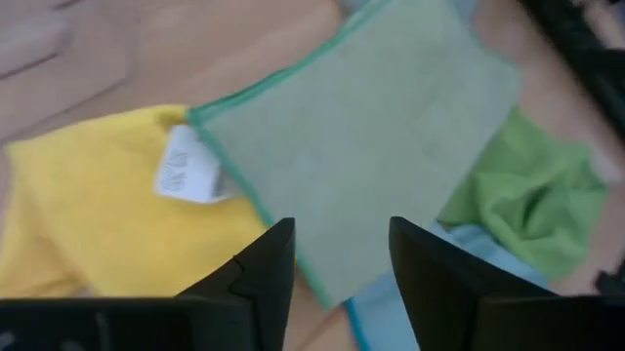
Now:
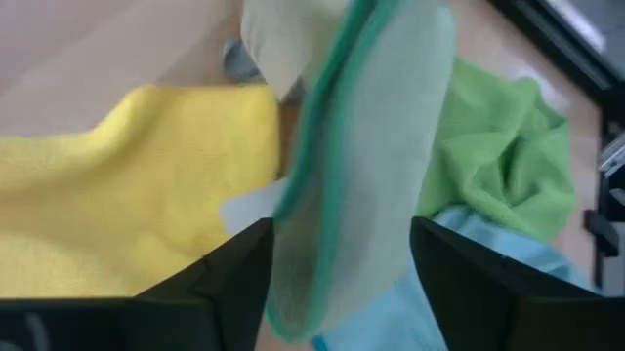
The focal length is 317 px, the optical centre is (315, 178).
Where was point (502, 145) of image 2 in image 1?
[525, 188]
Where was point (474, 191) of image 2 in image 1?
[490, 216]
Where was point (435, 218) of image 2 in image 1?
[450, 228]
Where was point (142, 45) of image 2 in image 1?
[288, 54]
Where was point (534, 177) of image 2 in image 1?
[551, 224]
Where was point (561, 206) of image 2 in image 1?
[567, 253]
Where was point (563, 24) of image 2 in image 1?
out of view
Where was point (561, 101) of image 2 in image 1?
[614, 172]
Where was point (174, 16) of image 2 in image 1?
[312, 38]
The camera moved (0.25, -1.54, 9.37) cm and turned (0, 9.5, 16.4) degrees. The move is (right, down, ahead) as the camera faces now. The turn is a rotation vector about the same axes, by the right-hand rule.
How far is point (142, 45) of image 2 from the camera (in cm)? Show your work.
Same point in image 1: (288, 54)
Lens distortion: small
Corrected for the turn = (288, 54) rotated by (0, -9.5, -16.4) degrees = (199, 70)
Disparity in x = 199 − 142 = 57 px
Pixels from centre = 199 − 315 = -116 px
Depth = (focal length × move right − pixels from centre × move ahead) / disparity = (317 × 0.25 − (-116) × 9.37) / 57 = (79.25 − (-1086.92)) / 57 = 1166.17 / 57 = 20.5 cm
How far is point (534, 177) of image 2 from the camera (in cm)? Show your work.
Same point in image 1: (551, 224)
Lens distortion: small
Corrected for the turn = (551, 224) rotated by (0, -9.5, -16.4) degrees = (481, 165)
Disparity in x = 481 − 534 = -53 px
Pixels from centre = 481 − 315 = 166 px
Depth = (focal length × move right − pixels from centre × move ahead) / disparity = (317 × 0.25 − 166 × 9.37) / (-53) = (79.25 − 1555.42) / (-53) = -1476.17 / (-53) = 27.9 cm
